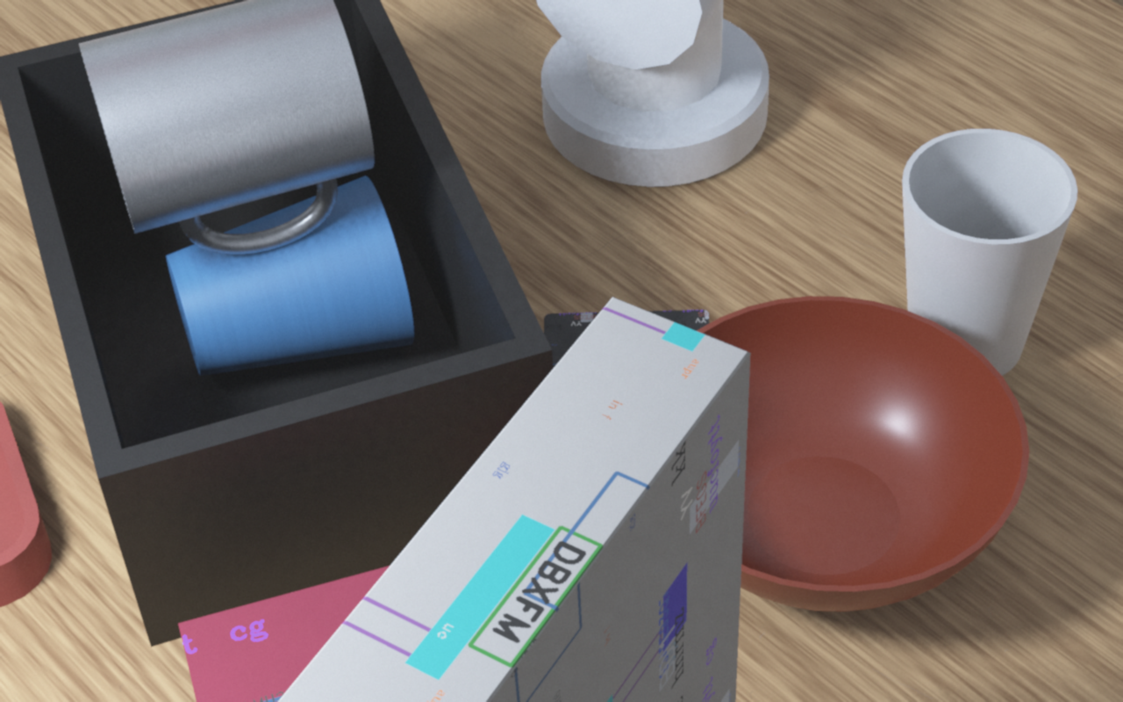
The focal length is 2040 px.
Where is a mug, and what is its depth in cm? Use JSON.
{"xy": [232, 116], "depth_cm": 89.9}
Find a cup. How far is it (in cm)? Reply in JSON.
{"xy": [297, 290], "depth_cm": 98.9}
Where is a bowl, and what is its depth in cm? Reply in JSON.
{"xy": [868, 452], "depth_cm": 99.1}
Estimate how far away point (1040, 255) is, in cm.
95.6
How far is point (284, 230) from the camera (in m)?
0.985
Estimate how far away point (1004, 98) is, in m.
1.177
